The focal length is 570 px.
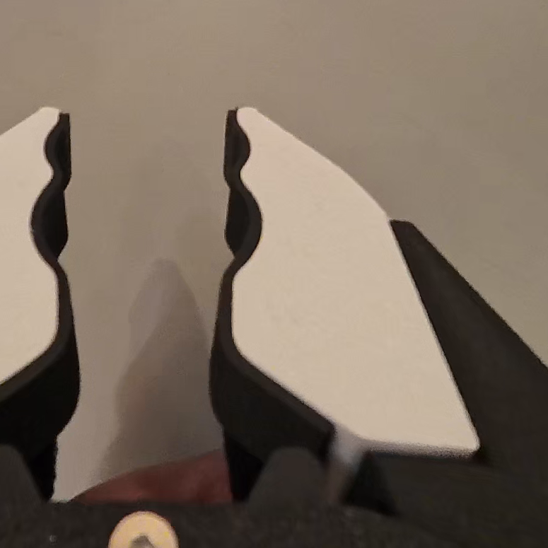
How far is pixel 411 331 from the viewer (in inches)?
3.26

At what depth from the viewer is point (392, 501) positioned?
0.07 meters

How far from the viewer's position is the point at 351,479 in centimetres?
7.3

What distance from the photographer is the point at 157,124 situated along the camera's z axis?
0.21 m

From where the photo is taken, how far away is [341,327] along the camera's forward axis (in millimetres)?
81

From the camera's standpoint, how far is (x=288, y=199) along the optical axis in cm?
9.9

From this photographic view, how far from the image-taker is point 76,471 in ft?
0.54
